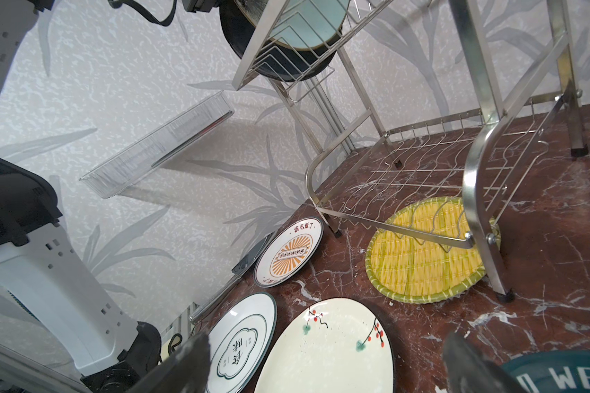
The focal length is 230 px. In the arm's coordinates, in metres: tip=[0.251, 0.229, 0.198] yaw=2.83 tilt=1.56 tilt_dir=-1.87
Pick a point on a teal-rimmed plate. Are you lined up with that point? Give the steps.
Teal-rimmed plate: pixel (575, 385)
Going straight down, the gripper lands: below the image
Error right in the image ≈ 0.102 m
Error up in the image ≈ 0.031 m
Image right, in the arm's axes = (cos(yaw), sin(yaw)) = (cos(2.83), sin(2.83)) = (-0.952, 0.307)
Image up, in the arm's axes = (-sin(yaw), cos(yaw)) = (-0.307, -0.952)
Move = error right * image right + error up * image up = 0.102 * (-0.952, 0.307) + 0.031 * (-0.307, -0.952) = (-0.107, 0.002) m
Target = tip + move = (0.251, 0.229) + (-0.107, 0.002) = (0.144, 0.231) m
Length of the move = sqrt((-0.107)^2 + 0.002^2) = 0.107 m
Lined up (within 0.02 m)? 0.107 >= 0.02, so no
